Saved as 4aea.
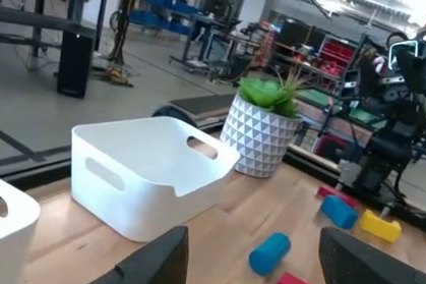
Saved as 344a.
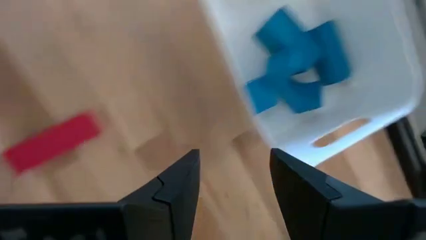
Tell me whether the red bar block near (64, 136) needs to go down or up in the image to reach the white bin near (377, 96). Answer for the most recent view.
up
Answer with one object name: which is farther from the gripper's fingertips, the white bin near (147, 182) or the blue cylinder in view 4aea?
blue cylinder
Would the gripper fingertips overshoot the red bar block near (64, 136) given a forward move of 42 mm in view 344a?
nope
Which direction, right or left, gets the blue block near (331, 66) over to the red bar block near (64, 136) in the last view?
left
